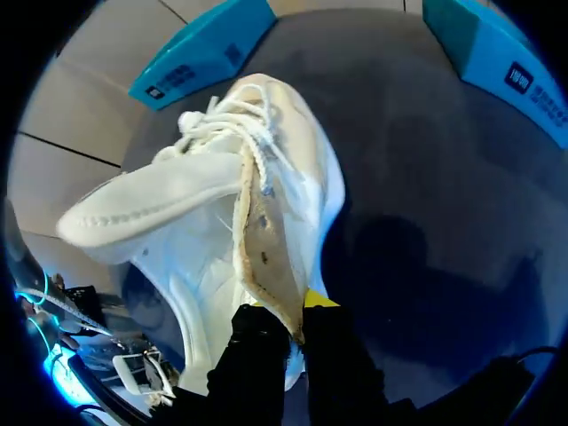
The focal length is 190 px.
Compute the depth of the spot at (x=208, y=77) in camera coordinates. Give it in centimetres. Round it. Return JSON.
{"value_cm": 28}
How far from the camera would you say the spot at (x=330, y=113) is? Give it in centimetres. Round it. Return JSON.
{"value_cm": 20}
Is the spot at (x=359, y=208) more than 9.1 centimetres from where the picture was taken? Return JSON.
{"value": true}
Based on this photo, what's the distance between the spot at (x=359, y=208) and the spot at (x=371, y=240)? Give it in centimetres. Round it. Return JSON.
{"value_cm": 3}
